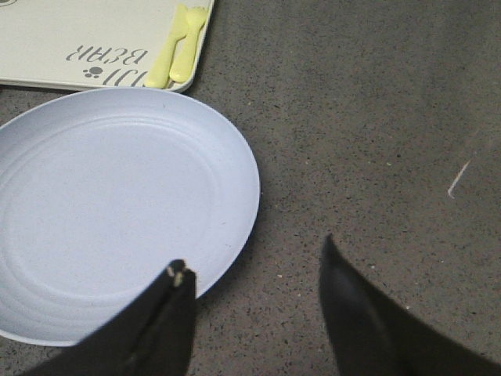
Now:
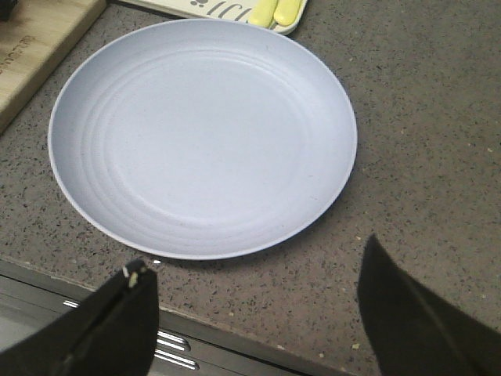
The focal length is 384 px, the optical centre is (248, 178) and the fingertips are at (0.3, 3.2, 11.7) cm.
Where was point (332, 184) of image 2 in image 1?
[242, 228]
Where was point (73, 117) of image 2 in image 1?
out of view
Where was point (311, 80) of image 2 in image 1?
[211, 130]
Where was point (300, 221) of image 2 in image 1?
[216, 272]
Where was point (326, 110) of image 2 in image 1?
[230, 156]
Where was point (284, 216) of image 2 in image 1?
[201, 271]
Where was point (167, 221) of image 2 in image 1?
[76, 304]
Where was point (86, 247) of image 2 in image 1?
out of view
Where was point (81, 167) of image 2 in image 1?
out of view
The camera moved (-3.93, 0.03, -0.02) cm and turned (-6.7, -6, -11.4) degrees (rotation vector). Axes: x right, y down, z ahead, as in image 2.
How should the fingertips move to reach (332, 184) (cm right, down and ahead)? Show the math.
Same point in image 1: (242, 228)
Lens distortion: small
With the camera's turn undone = (242, 228) rotated by (6.7, 6, 11.4) degrees = (277, 185)
Shift in x = 277 − 332 = -55 px
Pixels from centre = 277 − 248 = 29 px
Depth = (focal length × move right − pixels from centre × move ahead) / shift = (384 × (-3.93) − 29 × (-0.02)) / (-55) = (-1509.12 − (-0.58)) / (-55) = -1508.54 / (-55) = 27.4 cm
Right of the camera = (x − centre x) × depth / focal length = (332 − 248) × 27.4 / 384 = 6.0 cm
Down from the camera = (y − centre y) × depth / focal length = (184 − 178) × 27.4 / 384 = 0.4 cm
From the fingertips = (right, down, depth) − fingertips = (6.0, 0.4, 27.4) − (0.3, 3.2, 11.7) = (5.7, -2.8, 15.7) cm
Is that point where the fingertips would close? no
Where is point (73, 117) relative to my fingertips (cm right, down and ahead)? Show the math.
Same point in image 1: out of view, so can't triangulate
Depth by eye ≈ 30.1 cm
Right of the camera ≈ -13.5 cm
Down from the camera ≈ -4.7 cm
From the fingertips = (right, down, depth) − fingertips = (-13.5, -4.7, 30.1) − (0.3, 3.2, 11.7) = (-13.8, -7.9, 18.4) cm
Is that point where the fingertips would close? no
